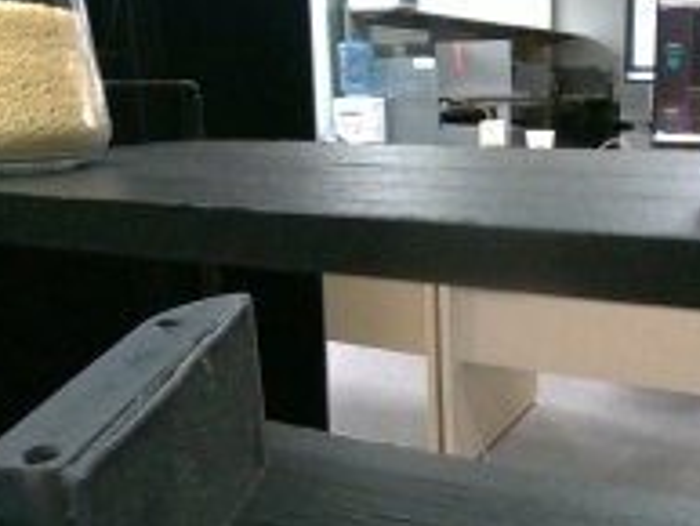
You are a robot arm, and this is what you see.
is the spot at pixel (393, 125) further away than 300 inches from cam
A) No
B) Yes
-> A)
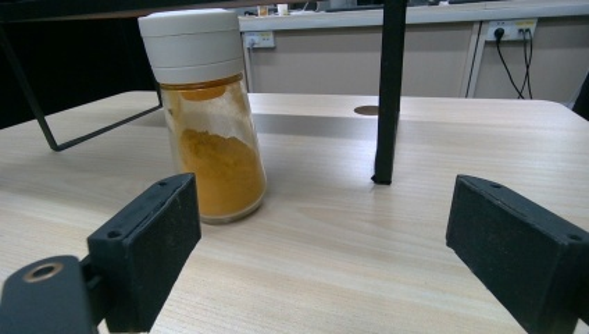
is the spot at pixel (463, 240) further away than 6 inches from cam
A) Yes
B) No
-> B)
